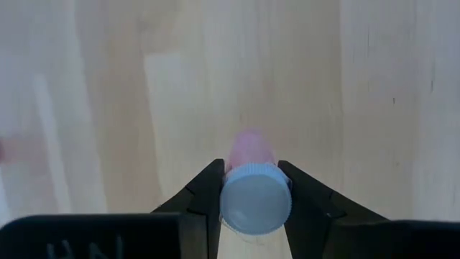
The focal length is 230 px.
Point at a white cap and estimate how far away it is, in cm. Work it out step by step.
Pixel: (256, 201)
Endpoints: (255, 163), (255, 234)
Span in the image = 234 - 163 = 71 px
Actual span ≈ 2.5 cm
Depth = focal length * actual span / span in the image = 230 * 2.5 / 71 = 8.1 cm
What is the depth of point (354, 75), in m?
0.16
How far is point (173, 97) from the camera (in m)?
0.17
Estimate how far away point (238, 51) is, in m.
0.17
